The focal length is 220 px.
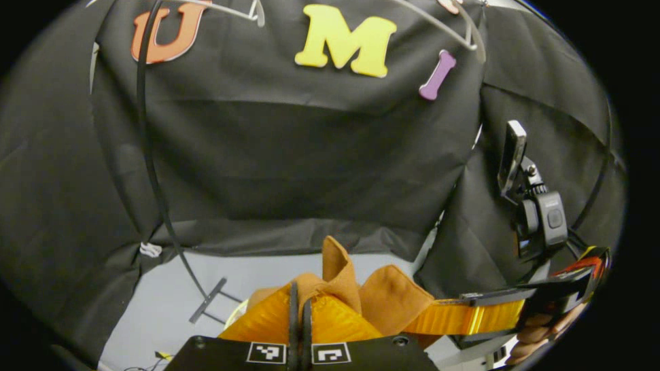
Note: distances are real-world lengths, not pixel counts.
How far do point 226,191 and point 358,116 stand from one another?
1.940 ft

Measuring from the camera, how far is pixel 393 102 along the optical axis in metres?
0.698

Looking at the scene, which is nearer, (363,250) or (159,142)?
(159,142)

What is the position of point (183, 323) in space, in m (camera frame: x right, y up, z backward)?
(-0.583, -0.659, -0.559)

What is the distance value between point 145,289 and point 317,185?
100.6 cm

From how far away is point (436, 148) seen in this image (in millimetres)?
855

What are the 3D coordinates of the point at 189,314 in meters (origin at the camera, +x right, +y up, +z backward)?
(-0.569, -0.626, -0.608)

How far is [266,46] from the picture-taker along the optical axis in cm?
49.9

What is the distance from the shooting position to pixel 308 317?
0.092 m

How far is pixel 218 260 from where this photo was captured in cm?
88.0

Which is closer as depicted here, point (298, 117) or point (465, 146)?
point (298, 117)

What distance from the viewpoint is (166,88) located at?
18.49 inches

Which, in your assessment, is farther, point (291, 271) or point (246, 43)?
point (291, 271)

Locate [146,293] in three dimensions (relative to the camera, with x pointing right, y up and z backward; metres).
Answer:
(-0.829, -0.576, -0.597)

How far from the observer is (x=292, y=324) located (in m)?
0.087

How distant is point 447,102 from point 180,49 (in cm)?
98.7

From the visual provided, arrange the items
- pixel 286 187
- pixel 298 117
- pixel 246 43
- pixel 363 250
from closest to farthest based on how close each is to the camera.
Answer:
pixel 246 43 → pixel 298 117 → pixel 286 187 → pixel 363 250

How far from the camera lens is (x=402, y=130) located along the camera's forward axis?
0.784 metres

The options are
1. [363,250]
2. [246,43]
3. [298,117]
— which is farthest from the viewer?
[363,250]

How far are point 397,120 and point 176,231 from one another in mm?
1104

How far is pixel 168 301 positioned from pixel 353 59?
131.0 cm

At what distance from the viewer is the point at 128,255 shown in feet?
1.996

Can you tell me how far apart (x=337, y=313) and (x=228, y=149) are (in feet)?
2.310
